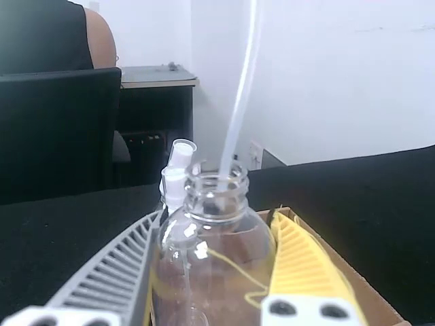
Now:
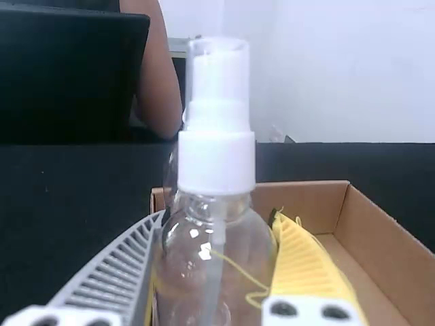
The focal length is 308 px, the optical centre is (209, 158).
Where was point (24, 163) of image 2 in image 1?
[29, 209]
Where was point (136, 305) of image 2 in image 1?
[134, 306]
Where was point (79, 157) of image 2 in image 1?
[76, 197]
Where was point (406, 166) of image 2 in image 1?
[359, 169]
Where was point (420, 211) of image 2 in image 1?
[367, 209]
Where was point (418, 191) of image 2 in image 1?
[367, 191]
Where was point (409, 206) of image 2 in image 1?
[358, 206]
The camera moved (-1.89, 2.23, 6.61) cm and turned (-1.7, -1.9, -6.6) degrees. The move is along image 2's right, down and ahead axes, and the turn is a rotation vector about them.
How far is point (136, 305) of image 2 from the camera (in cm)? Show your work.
Same point in image 1: (134, 306)
Lens distortion: small
With the camera's turn undone = (134, 306) rotated by (1.7, 1.9, 6.6) degrees = (130, 285)
Shift in y = 285 - 305 = -20 px
Pixels from centre = 285 - 158 = 127 px
Depth = (focal length × move down - pixels from centre × move ahead) / shift = (308 × 2.23 - 127 × 6.61) / (-20) = (686.84 - 839.47) / (-20) = -152.63 / (-20) = 7.6 cm
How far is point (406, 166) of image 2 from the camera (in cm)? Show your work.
Same point in image 1: (359, 169)
Lens distortion: small
With the camera's turn undone = (359, 169) rotated by (1.7, 1.9, 6.6) degrees = (370, 178)
Shift in x = 370 - 406 = -36 px
Pixels from centre = 370 - 209 = 161 px
Depth = (focal length × move right - pixels from centre × move ahead) / shift = (308 × (-1.89) - 161 × 6.61) / (-36) = (-582.12 - 1064.21) / (-36) = -1646.33 / (-36) = 45.7 cm
